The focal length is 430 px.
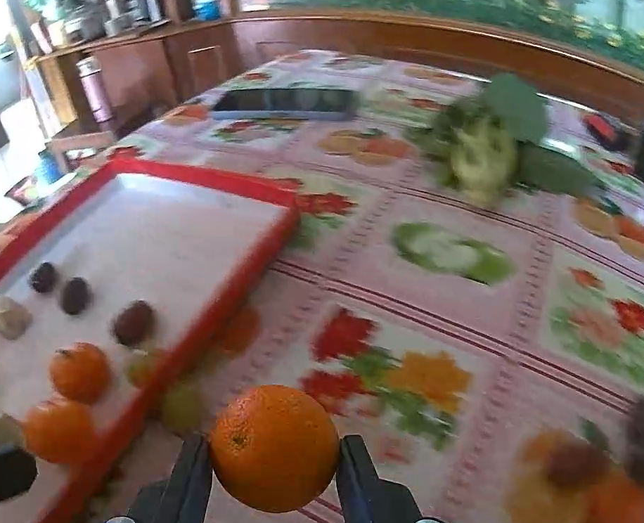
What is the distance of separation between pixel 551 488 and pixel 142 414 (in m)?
0.201

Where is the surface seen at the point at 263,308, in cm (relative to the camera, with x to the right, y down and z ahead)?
(-3.4, 2.8, 25.5)

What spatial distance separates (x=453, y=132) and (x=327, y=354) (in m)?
0.236

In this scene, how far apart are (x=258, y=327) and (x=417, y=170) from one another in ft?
0.688

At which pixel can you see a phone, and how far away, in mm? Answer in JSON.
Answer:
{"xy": [287, 105], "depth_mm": 471}

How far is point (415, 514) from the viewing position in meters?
0.080

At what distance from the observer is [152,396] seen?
0.617 ft

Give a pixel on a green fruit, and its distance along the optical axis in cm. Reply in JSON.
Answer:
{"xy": [181, 405], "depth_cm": 18.7}

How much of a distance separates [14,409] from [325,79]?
525mm

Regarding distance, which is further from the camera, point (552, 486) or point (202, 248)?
point (202, 248)

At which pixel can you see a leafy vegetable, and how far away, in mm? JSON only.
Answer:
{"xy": [480, 149], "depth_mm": 323}

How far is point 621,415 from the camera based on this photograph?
186 millimetres

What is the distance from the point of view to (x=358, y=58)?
617 millimetres

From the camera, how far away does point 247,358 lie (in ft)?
0.745

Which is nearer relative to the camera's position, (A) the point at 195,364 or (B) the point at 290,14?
(A) the point at 195,364

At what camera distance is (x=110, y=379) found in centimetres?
21.1

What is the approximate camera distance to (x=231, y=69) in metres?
1.427

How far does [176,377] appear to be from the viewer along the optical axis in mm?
204

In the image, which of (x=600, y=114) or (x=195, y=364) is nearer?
(x=195, y=364)

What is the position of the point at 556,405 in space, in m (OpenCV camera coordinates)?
(0.126, 0.069, 0.195)

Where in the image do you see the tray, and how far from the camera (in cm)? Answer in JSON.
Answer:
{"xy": [202, 177], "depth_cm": 33.0}
